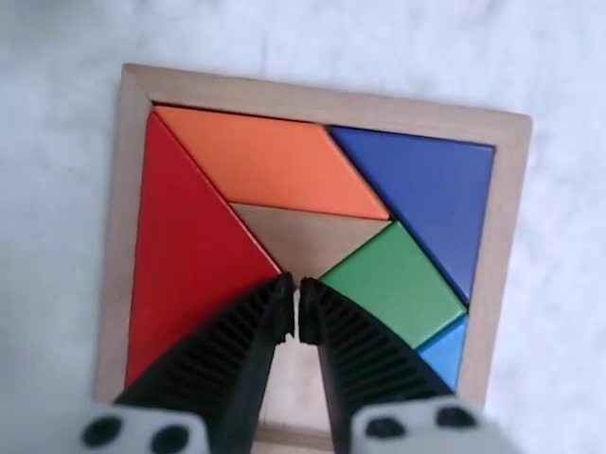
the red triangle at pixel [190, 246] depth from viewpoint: 0.129 meters
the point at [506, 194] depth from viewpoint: 0.125 meters
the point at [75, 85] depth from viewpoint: 0.132 meters
